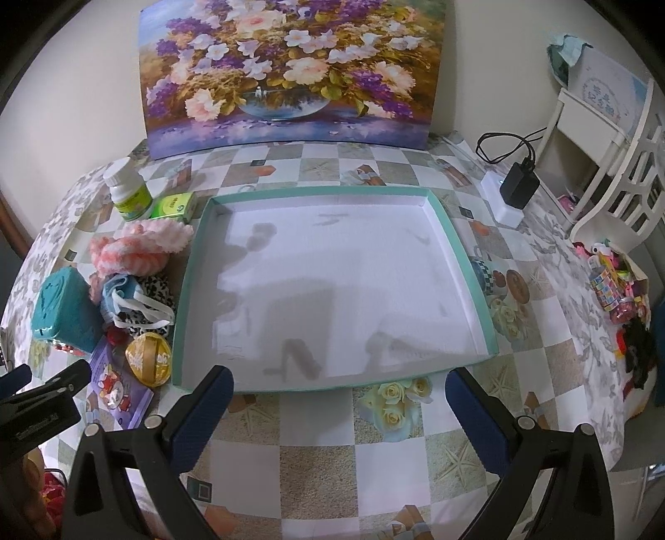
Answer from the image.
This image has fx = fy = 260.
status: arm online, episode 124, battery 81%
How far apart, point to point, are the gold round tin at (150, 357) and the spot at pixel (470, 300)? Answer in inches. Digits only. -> 12.6
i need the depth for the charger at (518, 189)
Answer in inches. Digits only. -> 11.4
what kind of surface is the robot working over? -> A table with a checkered, patterned tablecloth.
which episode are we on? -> Episode 124
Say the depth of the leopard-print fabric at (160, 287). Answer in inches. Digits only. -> 8.5
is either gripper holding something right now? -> No, both grippers are open and empty.
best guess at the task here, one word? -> Sorting
